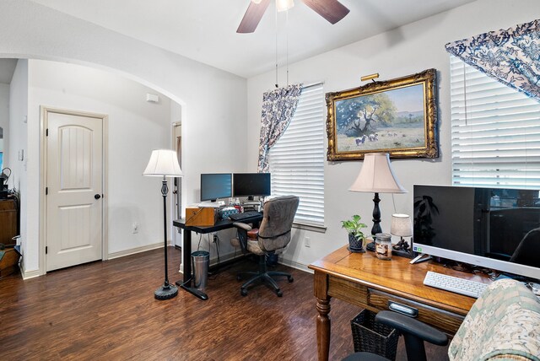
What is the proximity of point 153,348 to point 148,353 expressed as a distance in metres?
0.05

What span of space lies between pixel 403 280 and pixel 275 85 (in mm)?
2981

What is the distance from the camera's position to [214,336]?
2.05 m

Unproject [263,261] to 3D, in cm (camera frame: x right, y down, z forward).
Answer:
(-7, 94, 295)

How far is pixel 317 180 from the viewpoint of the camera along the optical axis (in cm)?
328

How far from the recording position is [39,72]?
318 centimetres

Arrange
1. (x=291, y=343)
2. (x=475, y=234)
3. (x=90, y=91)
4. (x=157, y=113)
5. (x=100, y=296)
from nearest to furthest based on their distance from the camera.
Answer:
(x=475, y=234)
(x=291, y=343)
(x=100, y=296)
(x=90, y=91)
(x=157, y=113)

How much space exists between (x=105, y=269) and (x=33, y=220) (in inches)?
40.9

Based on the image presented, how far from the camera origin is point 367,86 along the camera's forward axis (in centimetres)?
275

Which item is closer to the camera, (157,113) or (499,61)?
(499,61)

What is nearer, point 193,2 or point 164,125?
point 193,2

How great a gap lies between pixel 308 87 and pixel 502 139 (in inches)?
81.2

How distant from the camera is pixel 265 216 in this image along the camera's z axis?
103 inches

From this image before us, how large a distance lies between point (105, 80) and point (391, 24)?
151 inches

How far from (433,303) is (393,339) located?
63cm

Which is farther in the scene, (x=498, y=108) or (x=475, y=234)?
(x=498, y=108)

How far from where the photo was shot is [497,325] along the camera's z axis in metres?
0.67

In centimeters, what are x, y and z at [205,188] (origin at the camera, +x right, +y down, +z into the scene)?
(-80, 10, 317)

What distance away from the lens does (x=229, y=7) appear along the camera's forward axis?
2260mm

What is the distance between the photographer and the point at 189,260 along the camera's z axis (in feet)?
9.67

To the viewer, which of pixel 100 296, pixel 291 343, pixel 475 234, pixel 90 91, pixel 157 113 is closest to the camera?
pixel 475 234

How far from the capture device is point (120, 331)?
2111 mm

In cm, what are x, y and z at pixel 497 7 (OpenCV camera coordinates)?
(185, -141, 207)
